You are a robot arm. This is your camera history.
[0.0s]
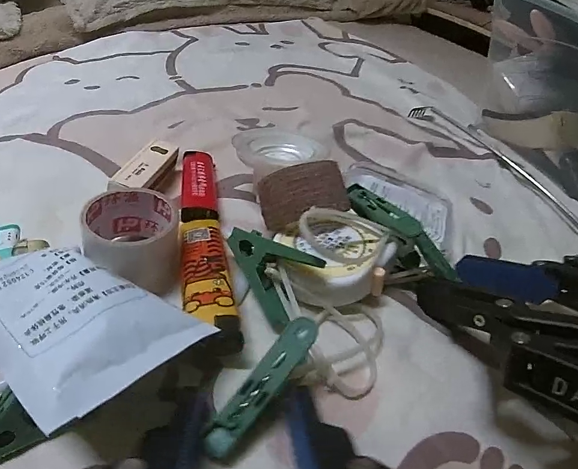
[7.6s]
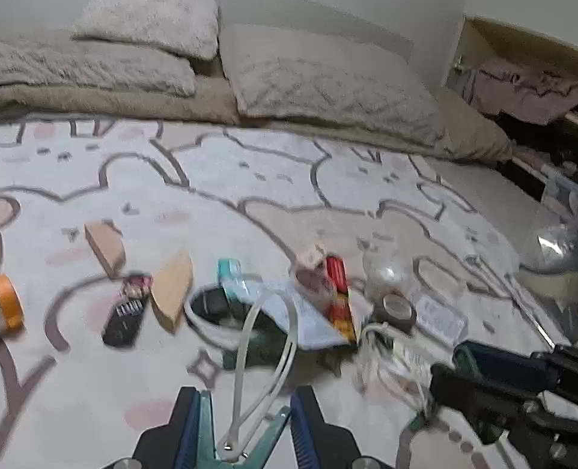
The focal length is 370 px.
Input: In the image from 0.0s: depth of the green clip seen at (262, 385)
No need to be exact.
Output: 0.11 m
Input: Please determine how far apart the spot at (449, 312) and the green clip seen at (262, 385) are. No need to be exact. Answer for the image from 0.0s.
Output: 0.09 m
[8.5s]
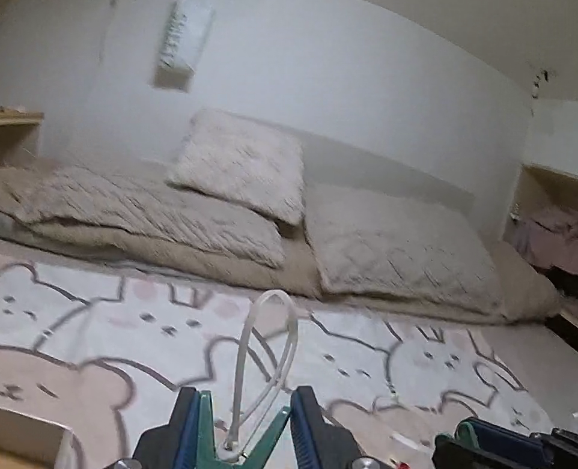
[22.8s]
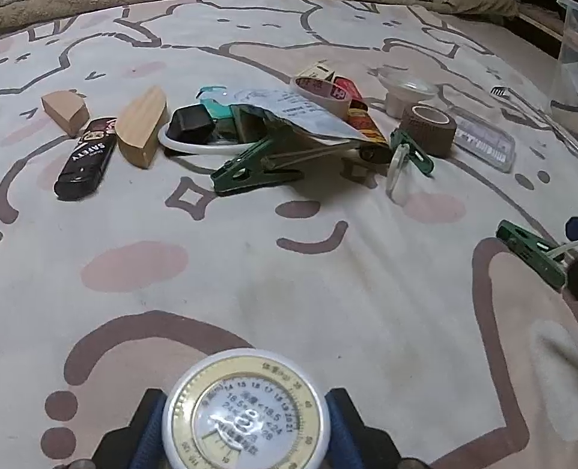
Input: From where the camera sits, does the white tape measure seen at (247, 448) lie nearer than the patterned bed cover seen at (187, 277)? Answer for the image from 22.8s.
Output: yes
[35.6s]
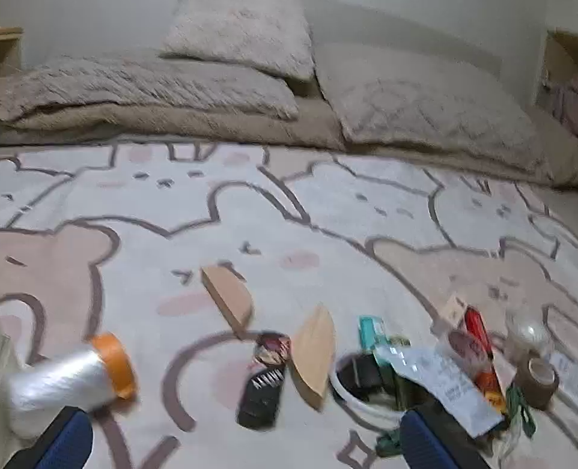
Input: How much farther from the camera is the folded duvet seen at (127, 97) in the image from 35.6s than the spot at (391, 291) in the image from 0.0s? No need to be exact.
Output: 0.52 m
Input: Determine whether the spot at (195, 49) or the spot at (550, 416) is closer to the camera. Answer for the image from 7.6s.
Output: the spot at (550, 416)
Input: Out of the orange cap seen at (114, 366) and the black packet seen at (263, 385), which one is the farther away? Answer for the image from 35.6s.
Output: the black packet
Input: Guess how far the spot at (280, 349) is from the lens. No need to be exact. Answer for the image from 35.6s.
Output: 0.26 m
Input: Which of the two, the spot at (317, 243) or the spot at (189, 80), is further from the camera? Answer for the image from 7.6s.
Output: the spot at (189, 80)
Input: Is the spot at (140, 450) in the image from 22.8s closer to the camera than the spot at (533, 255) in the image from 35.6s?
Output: yes
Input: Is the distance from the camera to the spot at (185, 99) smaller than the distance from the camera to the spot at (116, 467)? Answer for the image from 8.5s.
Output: no
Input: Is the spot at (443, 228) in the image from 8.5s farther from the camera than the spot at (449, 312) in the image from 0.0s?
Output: yes
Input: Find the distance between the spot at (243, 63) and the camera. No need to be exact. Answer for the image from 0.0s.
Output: 0.44 m
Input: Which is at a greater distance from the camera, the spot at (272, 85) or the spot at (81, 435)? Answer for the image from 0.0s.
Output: the spot at (272, 85)
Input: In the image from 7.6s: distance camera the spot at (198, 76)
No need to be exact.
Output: 0.90 m
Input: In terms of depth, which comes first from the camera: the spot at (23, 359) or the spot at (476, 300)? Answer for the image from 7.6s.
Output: the spot at (23, 359)
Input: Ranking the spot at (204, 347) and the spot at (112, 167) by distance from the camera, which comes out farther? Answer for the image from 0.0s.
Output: the spot at (112, 167)
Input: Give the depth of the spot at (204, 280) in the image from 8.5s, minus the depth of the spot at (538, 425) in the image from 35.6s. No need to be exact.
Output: 0.60 m
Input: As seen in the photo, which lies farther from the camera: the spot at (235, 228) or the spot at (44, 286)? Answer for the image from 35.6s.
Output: the spot at (235, 228)
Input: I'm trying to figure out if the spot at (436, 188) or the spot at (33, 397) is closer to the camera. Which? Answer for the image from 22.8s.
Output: the spot at (33, 397)
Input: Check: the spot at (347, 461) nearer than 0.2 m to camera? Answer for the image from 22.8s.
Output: yes
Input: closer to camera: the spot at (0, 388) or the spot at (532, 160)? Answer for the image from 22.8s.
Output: the spot at (0, 388)
